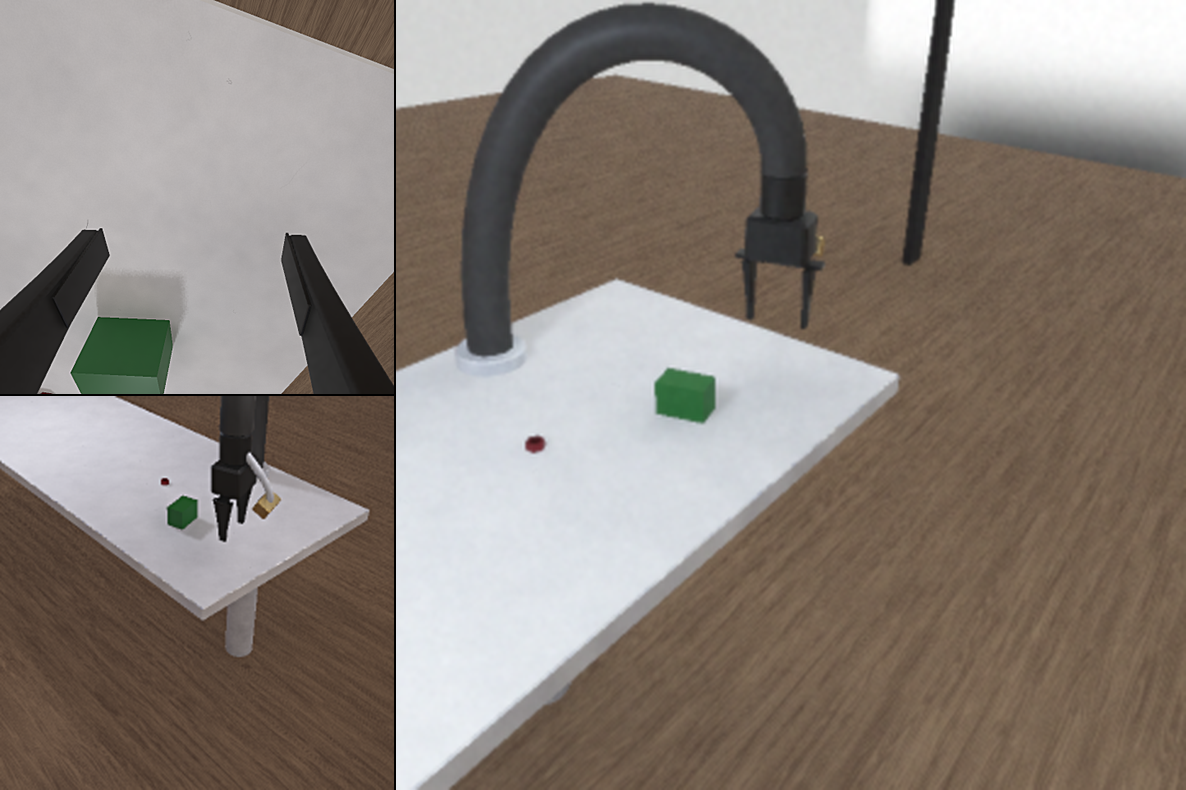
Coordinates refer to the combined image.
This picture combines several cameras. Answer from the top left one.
### Determine whether pixel 268,182 is positioned farther from the camera than the block at 125,357. Return a boolean.
False

### how far is it pixel 136,192 to the block at 125,357
130mm.

### Check whether the distance from the camera to pixel 49,182 is below 80mm. Return a boolean.
False

### Kindly provide the distance between pixel 268,182 and pixel 265,295.
99mm.

### Let me know whether pixel 188,17 is farther from the camera than 75mm. Return a boolean.
True

### Kindly provide the distance between pixel 49,182 and pixel 388,39.
823mm.

### How far away from the viewer does pixel 228,10 sit?
111mm.

### how far away is pixel 265,295 from the camera in this shot
197mm.

